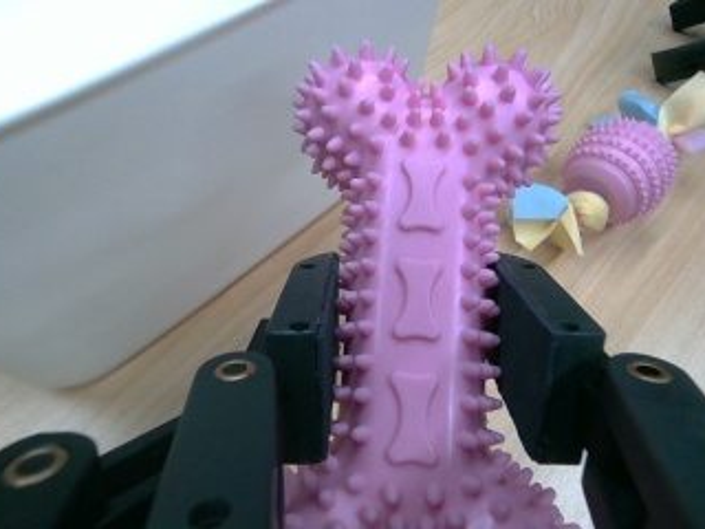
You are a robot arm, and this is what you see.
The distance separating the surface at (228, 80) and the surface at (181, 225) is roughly 0.062 m.
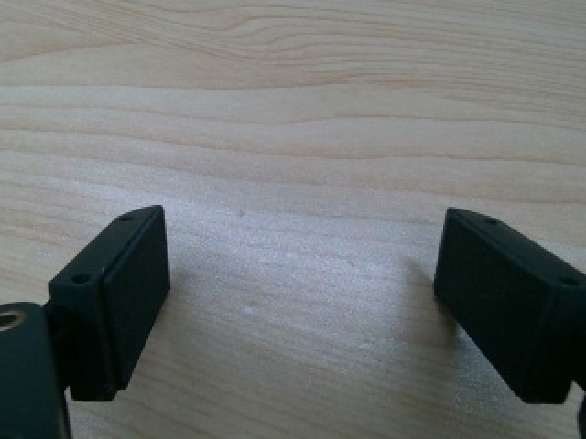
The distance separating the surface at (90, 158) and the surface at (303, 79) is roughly 0.075 m.
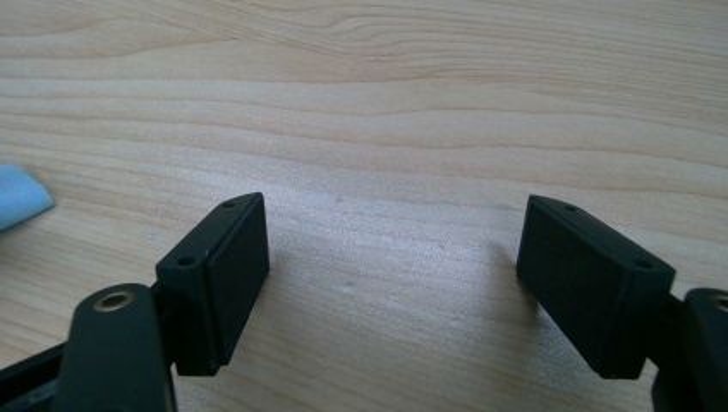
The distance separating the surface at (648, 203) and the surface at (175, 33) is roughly 0.181 m.
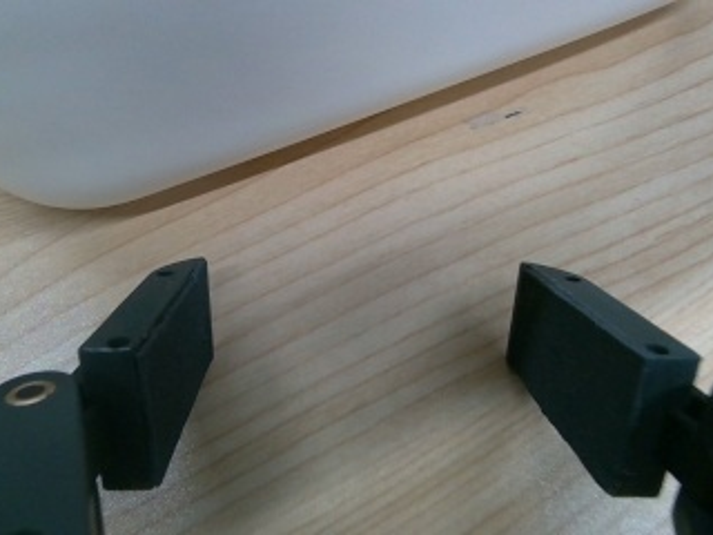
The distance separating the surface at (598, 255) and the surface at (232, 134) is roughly 0.095 m.
